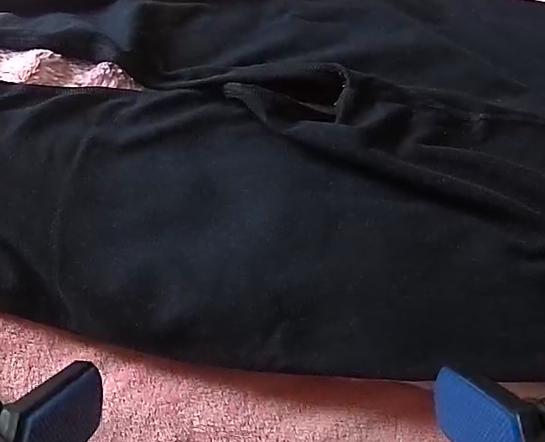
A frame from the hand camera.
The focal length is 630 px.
1. Estimate how far from the lens the spot at pixel column 313, row 13 is.
approx. 50.5 cm
2. Any idea how far the spot at pixel column 368, row 439 is from the spot at pixel column 22, row 28?
approx. 39.0 cm
3. Is the spot at pixel column 241, row 157 in front of the spot at pixel column 368, row 439, as seen from the camera? Answer yes or no.
no
4. Does the spot at pixel column 354, row 143 appear deeper in the image than the spot at pixel column 22, row 28? Answer yes or no.
no
5. Of the spot at pixel column 282, row 262 and the spot at pixel column 283, row 60, which one is farther from the camera?
the spot at pixel column 283, row 60
